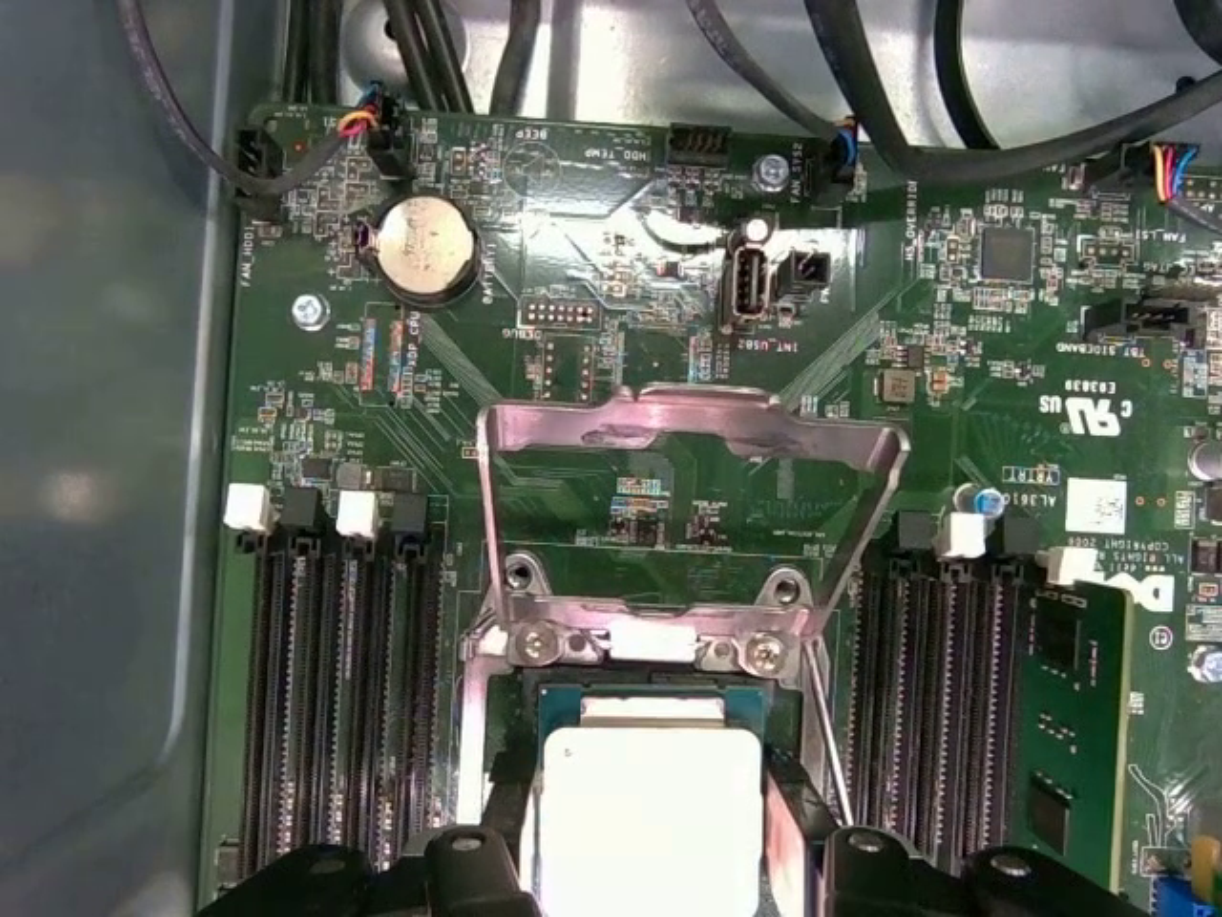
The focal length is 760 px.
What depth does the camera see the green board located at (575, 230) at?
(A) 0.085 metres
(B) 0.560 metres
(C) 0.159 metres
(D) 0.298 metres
C
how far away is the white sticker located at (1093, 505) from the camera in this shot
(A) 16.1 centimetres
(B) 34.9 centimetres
A
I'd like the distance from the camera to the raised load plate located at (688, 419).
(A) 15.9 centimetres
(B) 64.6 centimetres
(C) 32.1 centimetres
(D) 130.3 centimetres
A
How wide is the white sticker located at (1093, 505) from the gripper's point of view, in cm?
1.3 centimetres
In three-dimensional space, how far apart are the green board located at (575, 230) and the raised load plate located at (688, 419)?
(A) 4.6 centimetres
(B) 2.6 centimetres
A
